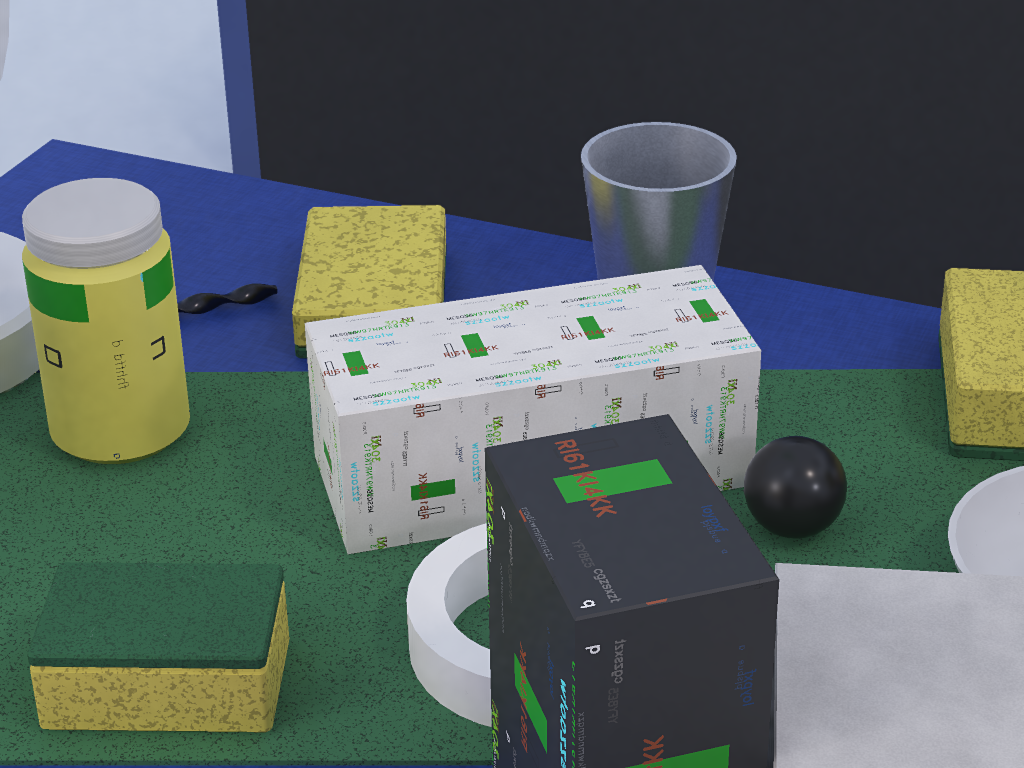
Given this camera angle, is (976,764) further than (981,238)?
No

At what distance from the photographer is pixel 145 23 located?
362.4cm

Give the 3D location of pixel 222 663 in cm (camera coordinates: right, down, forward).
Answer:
(-10.6, 10.2, 77.5)

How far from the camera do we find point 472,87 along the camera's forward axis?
1.40m

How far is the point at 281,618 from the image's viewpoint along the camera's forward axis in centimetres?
81.6

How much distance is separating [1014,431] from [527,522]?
0.35 metres

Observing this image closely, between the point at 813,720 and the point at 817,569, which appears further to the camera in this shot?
the point at 817,569

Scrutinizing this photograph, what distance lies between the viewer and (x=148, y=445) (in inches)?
36.96

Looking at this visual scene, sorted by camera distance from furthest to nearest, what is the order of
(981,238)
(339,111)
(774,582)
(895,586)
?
(339,111)
(981,238)
(895,586)
(774,582)

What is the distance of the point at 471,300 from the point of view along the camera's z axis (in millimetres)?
923

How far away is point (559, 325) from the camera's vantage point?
90.4 cm

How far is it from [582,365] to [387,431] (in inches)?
3.38

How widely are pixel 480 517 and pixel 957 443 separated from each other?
0.707 feet

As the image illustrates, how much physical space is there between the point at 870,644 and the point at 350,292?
389 mm

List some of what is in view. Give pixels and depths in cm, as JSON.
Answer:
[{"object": "box", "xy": [515, 383], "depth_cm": 86.6}, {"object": "sponge", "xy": [368, 263], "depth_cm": 104.7}]

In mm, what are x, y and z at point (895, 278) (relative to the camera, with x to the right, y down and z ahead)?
(242, -67, 1342)

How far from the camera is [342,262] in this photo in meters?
1.05

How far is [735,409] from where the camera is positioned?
0.90 meters
